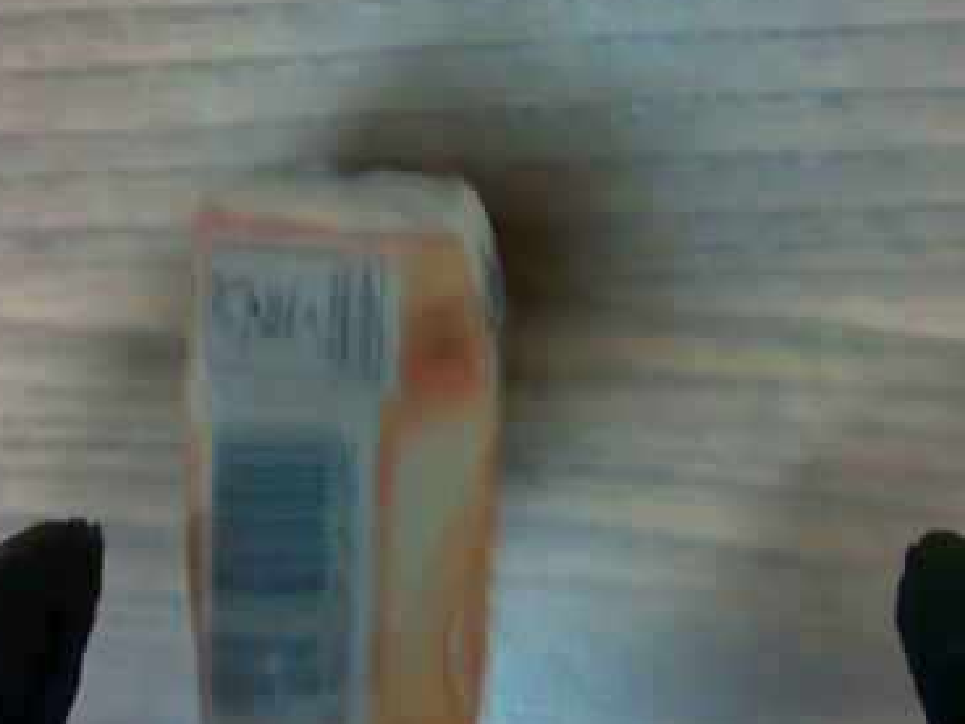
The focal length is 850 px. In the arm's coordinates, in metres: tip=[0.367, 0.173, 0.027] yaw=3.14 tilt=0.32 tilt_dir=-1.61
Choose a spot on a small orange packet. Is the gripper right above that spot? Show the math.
Small orange packet: at (344, 316)
Where the gripper would land: (496, 573)
Error right in the image ≈ -0.013 m
Error up in the image ≈ 0.032 m
Image right, in the arm's axes = (cos(yaw), sin(yaw)) = (cos(3.14), sin(3.14)) = (-1.000, 0.002)
Image up, in the arm's axes = (-sin(yaw), cos(yaw)) = (-0.002, -1.000)
Move = error right × image right + error up × image up = -0.013 × (-1.000, 0.002) + 0.032 × (-0.002, -1.000) = (0.013, -0.032) m
Goal = tip + move = (0.367, 0.173) + (0.013, -0.032) = (0.380, 0.141) m
Length of the move = √(0.013² + (-0.032)²) = 0.035 m
Lined up (within 0.02 m)? 0.035 ≥ 0.02, so no
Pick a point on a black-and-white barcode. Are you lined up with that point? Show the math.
Black-and-white barcode: at (281, 489)
Where the gripper would land: (496, 573)
Error right in the image ≈ -0.019 m
Error up in the image ≈ 0.018 m
Image right, in the arm's axes = (cos(yaw), sin(yaw)) = (cos(3.14), sin(3.14)) = (-1.000, 0.002)
Image up, in the arm's axes = (-sin(yaw), cos(yaw)) = (-0.002, -1.000)
Move = error right × image right + error up × image up = -0.019 × (-1.000, 0.002) + 0.018 × (-0.002, -1.000) = (0.019, -0.018) m
Goal = tip + move = (0.367, 0.173) + (0.019, -0.018) = (0.386, 0.155) m
Length of the move = √(0.019² + (-0.018)²) = 0.026 m
Lined up (within 0.02 m)? 0.026 ≥ 0.02, so no
